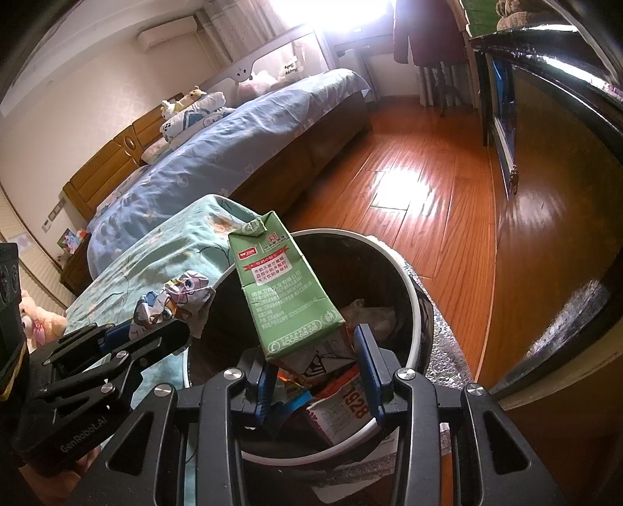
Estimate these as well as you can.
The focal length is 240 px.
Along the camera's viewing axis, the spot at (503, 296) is 34cm out.
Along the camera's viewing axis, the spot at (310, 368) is 10cm out.
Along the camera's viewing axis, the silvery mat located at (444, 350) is 34cm out.
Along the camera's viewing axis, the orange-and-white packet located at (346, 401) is 19cm out.
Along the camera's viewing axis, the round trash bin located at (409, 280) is 16cm out.
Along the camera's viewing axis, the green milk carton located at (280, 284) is 10cm out.
